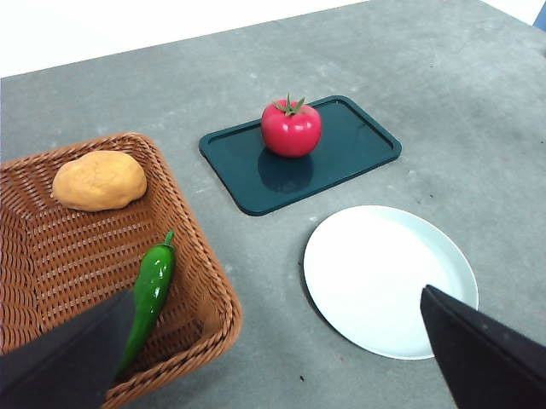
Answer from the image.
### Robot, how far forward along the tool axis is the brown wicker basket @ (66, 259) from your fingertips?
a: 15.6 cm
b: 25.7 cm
b

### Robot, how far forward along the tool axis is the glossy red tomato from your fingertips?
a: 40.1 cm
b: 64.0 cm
a

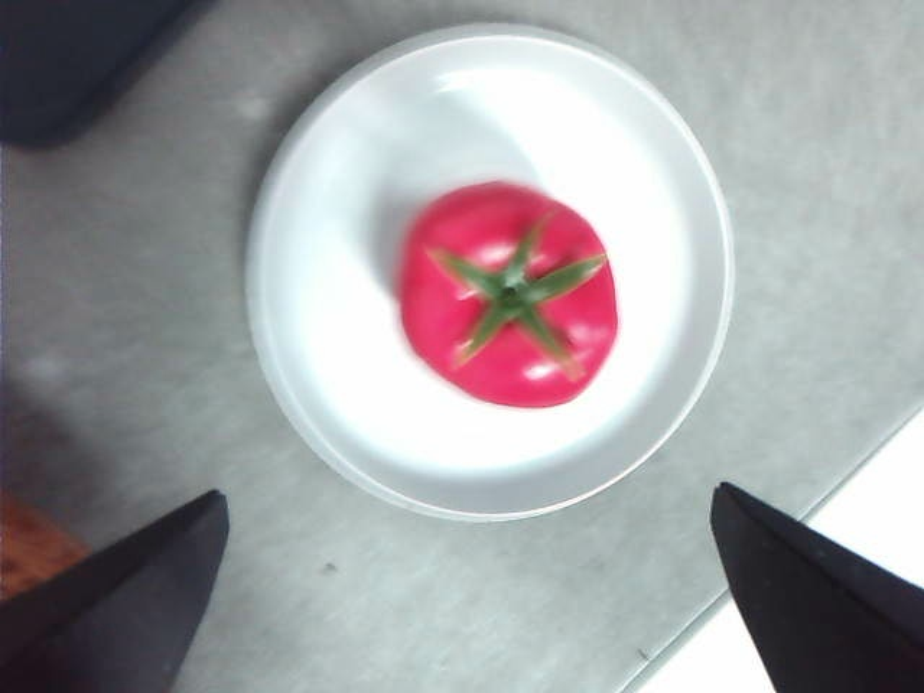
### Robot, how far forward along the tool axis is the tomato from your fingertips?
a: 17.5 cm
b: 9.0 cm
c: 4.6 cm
b

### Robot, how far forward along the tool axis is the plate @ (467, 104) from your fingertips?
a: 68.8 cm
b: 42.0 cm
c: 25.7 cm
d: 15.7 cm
d

